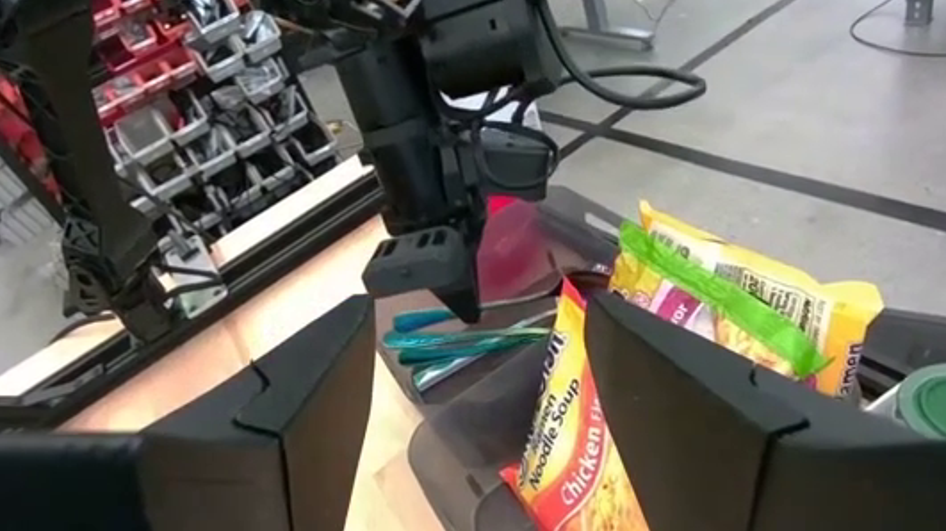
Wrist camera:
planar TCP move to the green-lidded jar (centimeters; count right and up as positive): (+19, -8)
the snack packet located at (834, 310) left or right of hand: right
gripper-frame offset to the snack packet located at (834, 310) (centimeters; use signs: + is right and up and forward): (+16, -6, +11)
